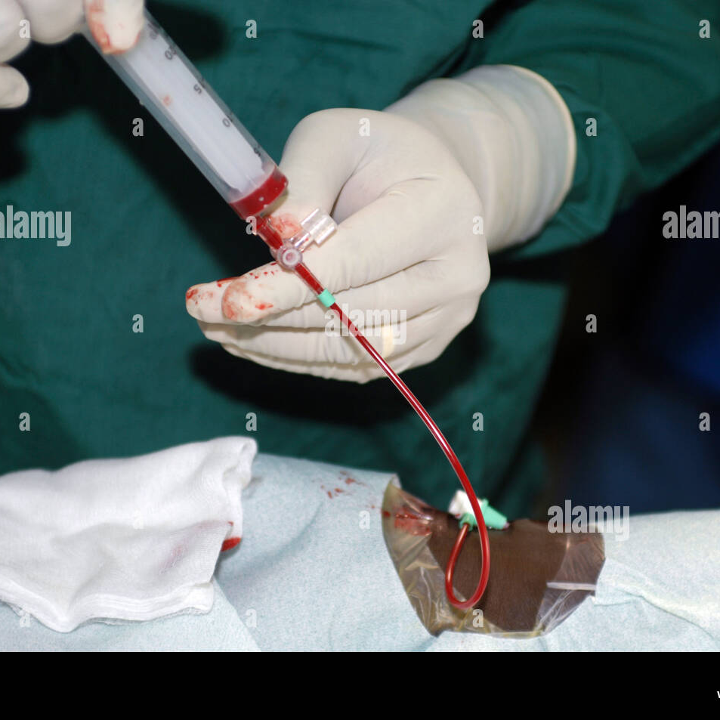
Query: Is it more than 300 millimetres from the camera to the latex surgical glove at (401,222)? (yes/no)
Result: Yes
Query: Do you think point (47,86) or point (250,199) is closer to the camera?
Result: Point (250,199)
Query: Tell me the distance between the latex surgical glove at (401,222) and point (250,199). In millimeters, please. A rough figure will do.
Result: 60 millimetres
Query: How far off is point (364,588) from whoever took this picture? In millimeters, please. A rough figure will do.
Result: 430 millimetres
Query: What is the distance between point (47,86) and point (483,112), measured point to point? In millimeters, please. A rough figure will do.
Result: 181 millimetres
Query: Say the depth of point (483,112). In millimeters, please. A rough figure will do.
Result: 493 millimetres
